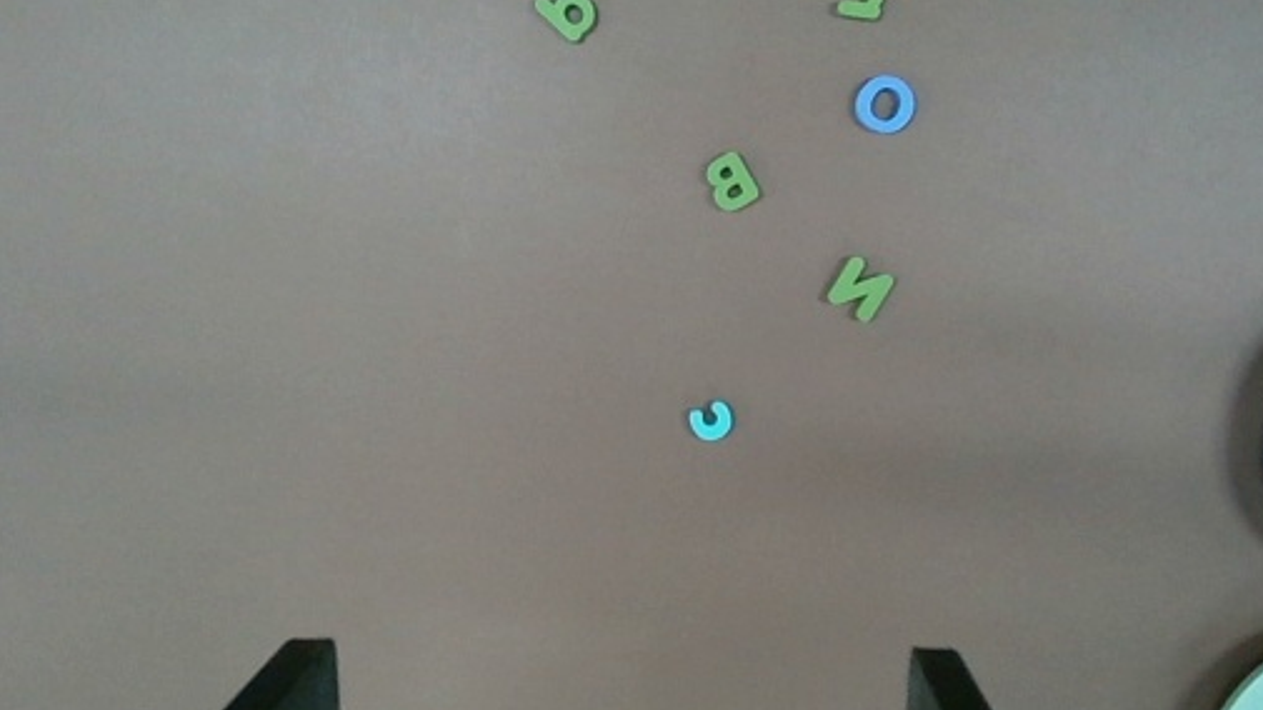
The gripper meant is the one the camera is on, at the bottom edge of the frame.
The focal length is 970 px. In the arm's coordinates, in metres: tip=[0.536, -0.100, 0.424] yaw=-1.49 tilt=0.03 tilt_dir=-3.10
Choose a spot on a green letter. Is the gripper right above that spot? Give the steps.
Green letter: at (736, 191)
Where the gripper would land: (670, 345)
Offset right in the image ~ 0.042 m
Offset up in the image ~ 0.092 m
Image right, in the arm's axes = (cos(yaw), sin(yaw)) = (cos(-1.49), sin(-1.49)) = (0.081, -0.997)
Image up, in the arm's axes = (-sin(yaw), cos(yaw)) = (0.997, 0.081)
Move = offset right * image right + offset up * image up = 0.042 * (0.081, -0.997) + 0.092 * (0.997, 0.081) = (0.095, -0.034) m
New position = tip + move = (0.536, -0.100) + (0.095, -0.034) = (0.631, -0.134) m
Distance to move = sqrt(0.095**2 + (-0.034)**2) = 0.101 m
Lined up (within 0.02 m)? 0.101 >= 0.02, so no
